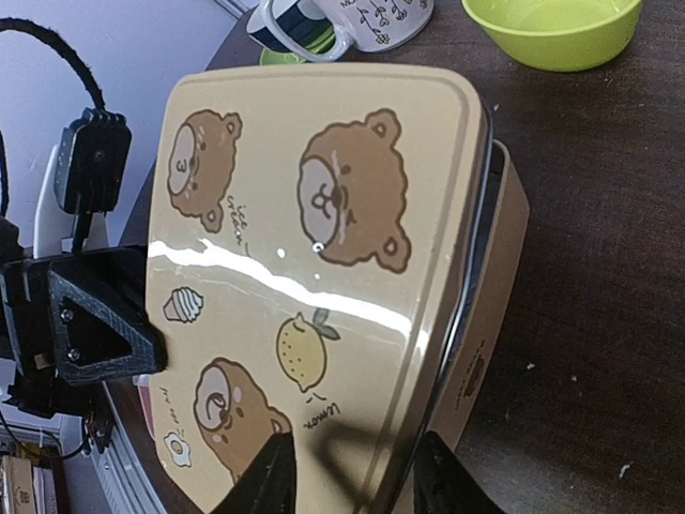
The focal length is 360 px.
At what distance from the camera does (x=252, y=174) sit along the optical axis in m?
0.10

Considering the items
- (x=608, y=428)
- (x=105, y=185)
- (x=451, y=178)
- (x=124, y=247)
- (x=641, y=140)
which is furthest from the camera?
(x=124, y=247)

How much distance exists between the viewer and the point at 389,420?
80 mm

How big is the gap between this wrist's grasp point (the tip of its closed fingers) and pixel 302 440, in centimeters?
1.5

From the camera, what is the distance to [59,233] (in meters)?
0.16

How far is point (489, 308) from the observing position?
13.8 centimetres

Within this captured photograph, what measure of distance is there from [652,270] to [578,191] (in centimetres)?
5.5

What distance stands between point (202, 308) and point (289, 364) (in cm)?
4.2

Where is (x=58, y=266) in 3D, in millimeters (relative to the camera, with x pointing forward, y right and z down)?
(140, -144, 6)

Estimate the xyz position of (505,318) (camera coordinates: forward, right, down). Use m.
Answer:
(0.160, 0.075, 0.030)

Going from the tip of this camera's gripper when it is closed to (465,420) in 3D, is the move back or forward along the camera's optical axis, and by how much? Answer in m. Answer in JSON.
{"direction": "forward", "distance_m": 0.056}

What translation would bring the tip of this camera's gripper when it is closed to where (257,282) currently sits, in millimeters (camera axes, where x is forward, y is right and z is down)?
(11, -28, -47)

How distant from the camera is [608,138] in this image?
5.91 inches

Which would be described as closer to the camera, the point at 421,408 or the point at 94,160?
the point at 421,408

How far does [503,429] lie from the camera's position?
14.2 centimetres

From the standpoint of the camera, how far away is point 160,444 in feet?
0.50

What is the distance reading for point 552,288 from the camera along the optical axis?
0.493 feet

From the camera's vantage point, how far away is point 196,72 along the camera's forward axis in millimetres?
642

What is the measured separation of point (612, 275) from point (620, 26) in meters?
0.12

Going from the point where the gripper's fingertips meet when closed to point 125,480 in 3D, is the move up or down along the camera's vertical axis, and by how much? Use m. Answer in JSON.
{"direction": "down", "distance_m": 0.218}

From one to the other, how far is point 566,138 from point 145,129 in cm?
69.1

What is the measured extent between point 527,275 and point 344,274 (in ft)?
0.38

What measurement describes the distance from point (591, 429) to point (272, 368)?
0.438 feet

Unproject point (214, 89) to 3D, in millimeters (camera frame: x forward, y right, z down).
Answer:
(108, -45, -56)

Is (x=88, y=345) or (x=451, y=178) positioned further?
(x=88, y=345)

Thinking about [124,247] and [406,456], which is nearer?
[406,456]

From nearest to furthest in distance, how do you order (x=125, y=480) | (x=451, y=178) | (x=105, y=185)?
(x=451, y=178) < (x=105, y=185) < (x=125, y=480)
